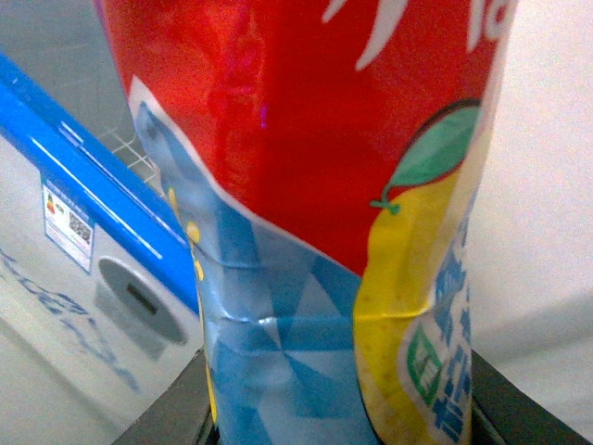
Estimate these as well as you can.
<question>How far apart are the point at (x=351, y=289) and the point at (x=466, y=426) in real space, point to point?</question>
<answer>3.7 centimeters</answer>
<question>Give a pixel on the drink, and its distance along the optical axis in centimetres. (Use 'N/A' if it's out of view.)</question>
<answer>(x=315, y=185), 5.2 centimeters</answer>
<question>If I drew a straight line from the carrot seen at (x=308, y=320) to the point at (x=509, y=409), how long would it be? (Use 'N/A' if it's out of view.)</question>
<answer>N/A</answer>
